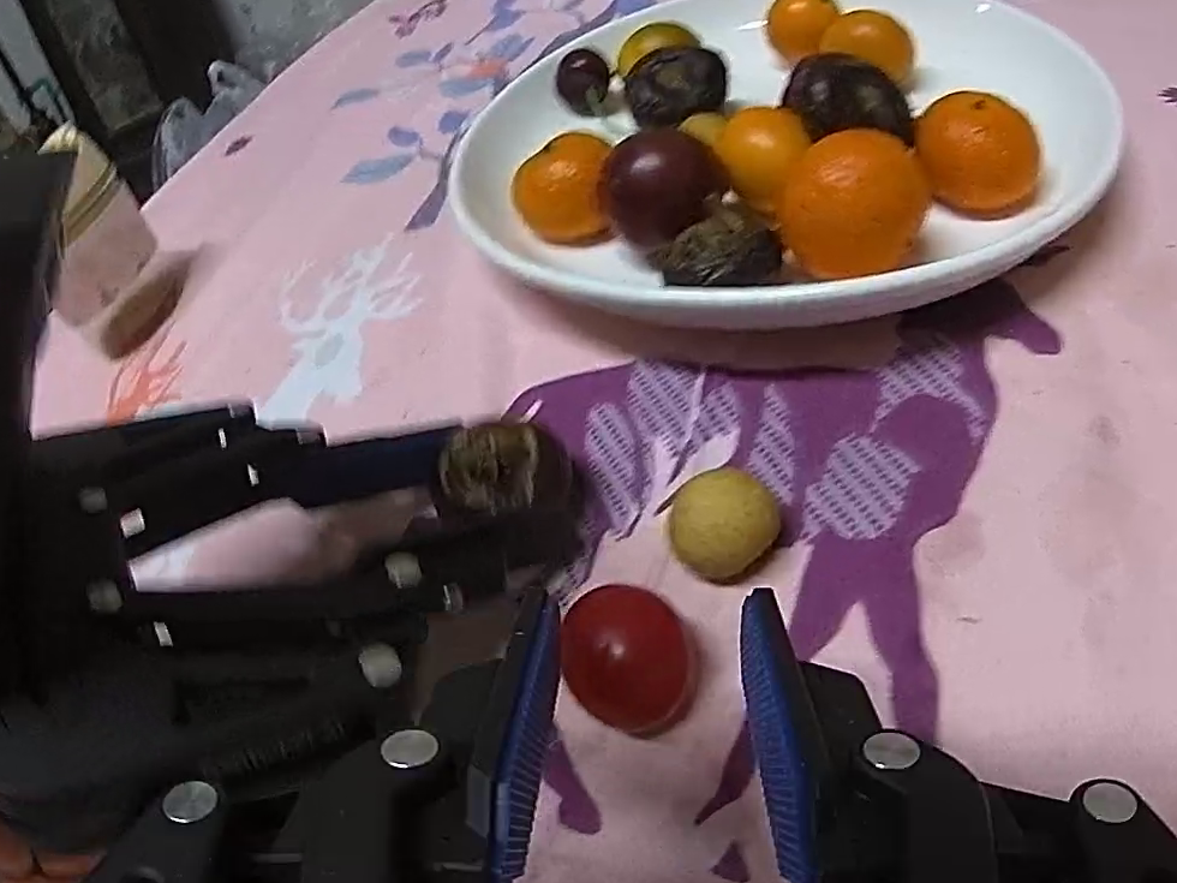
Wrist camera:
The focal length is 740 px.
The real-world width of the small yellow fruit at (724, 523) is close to 26 mm.
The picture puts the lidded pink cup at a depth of 308 mm.
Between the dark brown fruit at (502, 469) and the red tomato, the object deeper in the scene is the dark brown fruit.
